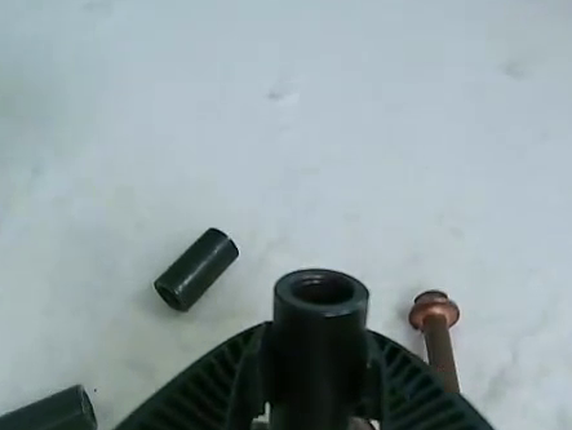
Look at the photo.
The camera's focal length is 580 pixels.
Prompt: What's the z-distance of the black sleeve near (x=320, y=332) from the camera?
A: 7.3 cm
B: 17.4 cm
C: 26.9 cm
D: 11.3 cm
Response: D

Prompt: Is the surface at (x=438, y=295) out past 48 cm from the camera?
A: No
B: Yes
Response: A

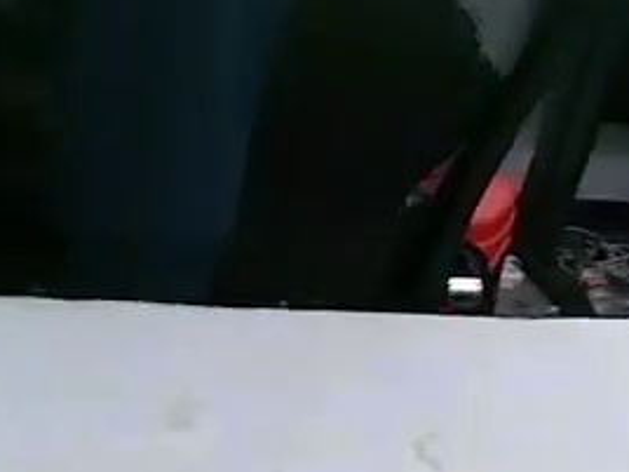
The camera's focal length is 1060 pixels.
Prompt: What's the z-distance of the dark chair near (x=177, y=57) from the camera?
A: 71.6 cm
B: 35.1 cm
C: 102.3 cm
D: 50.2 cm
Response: A

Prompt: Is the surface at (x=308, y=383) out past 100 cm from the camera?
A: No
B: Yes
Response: A

